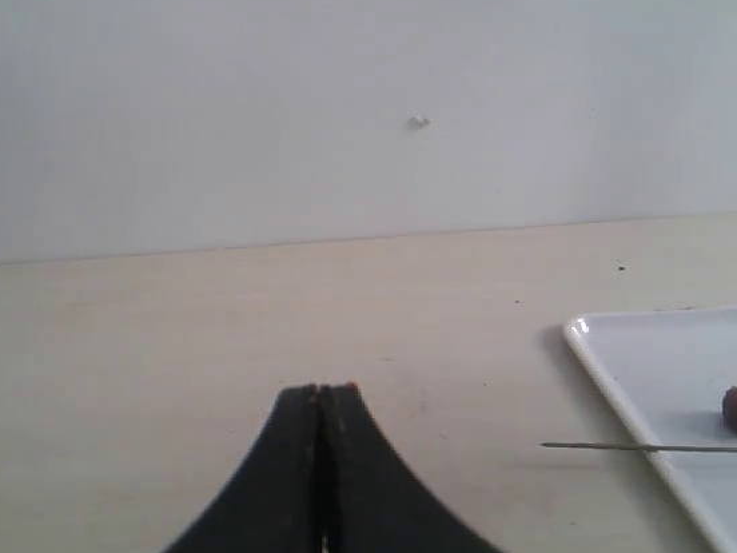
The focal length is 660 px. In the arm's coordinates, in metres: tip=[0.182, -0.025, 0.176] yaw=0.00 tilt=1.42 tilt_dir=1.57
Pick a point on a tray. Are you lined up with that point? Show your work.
Tray: pixel (632, 372)
Going straight down, the gripper lands: below the picture
Gap right in the picture ≈ 0.230 m
Gap up in the picture ≈ 0.288 m
Picture right, in the arm's axes = (cos(yaw), sin(yaw)) = (cos(0.00), sin(0.00)) = (1.000, 0.000)
Picture up, in the arm's axes = (-sin(yaw), cos(yaw)) = (0.000, 1.000)
Move = gap right × picture right + gap up × picture up = 0.230 × (1.000, 0.000) + 0.288 × (0.000, 1.000) = (0.230, 0.288) m
Goal = tip + move = (0.182, -0.025) + (0.230, 0.288) = (0.412, 0.263) m
Length of the move = √(0.230² + 0.288²) = 0.369 m
Lined up (within 0.02 m)? 0.369 ≥ 0.02, so no
